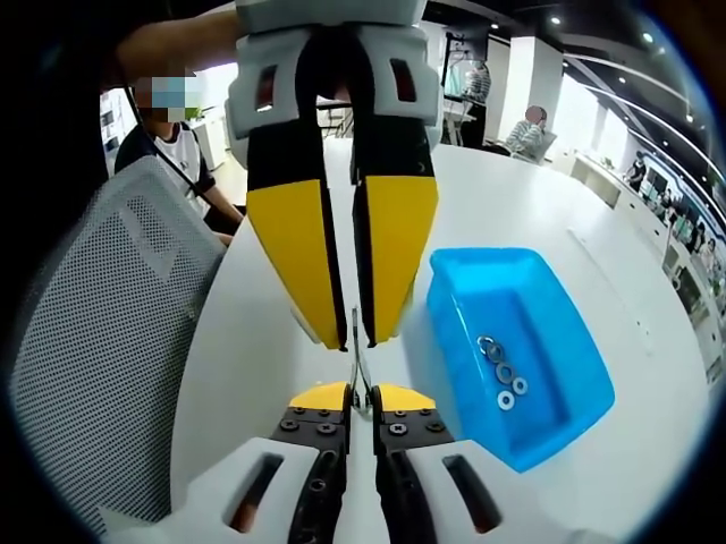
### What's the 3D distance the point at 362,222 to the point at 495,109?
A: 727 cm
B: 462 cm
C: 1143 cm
B: 462 cm

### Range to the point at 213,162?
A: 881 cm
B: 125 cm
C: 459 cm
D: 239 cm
D: 239 cm

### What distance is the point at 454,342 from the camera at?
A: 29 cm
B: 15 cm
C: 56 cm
B: 15 cm

